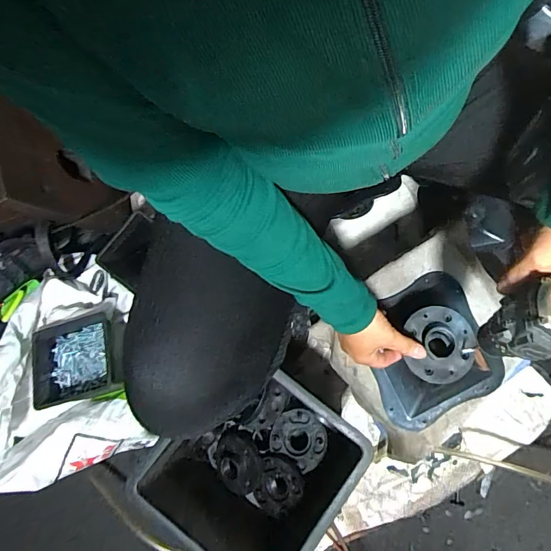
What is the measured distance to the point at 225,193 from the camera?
1.237 ft

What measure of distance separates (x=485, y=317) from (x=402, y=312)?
0.404 feet

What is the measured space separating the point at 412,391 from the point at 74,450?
0.579m

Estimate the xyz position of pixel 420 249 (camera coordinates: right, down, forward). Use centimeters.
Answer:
(22.8, -4.2, 62.2)

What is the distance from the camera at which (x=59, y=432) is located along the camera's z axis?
2.609 feet

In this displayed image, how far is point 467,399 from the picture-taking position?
57.8 centimetres

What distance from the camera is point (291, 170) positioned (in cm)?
39.1

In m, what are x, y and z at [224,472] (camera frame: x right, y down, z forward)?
(-0.078, 0.327, 0.760)

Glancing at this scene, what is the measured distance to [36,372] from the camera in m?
0.760

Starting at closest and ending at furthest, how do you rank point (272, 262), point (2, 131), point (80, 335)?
1. point (272, 262)
2. point (2, 131)
3. point (80, 335)

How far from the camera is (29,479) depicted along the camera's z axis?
0.797m

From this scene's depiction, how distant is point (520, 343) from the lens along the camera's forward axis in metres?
0.346

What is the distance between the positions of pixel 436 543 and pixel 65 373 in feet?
2.405

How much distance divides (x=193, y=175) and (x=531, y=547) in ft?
2.956

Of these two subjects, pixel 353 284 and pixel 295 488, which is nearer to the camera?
pixel 353 284

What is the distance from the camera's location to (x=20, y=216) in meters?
0.842

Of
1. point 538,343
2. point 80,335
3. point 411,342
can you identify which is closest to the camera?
point 538,343

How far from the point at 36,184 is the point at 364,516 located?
32.27 inches

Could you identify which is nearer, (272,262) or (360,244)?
(272,262)

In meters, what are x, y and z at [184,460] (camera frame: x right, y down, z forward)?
(-0.142, 0.297, 0.744)

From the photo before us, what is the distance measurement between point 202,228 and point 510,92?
374 millimetres

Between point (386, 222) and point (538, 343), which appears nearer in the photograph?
point (538, 343)

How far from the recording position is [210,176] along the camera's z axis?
0.364 metres
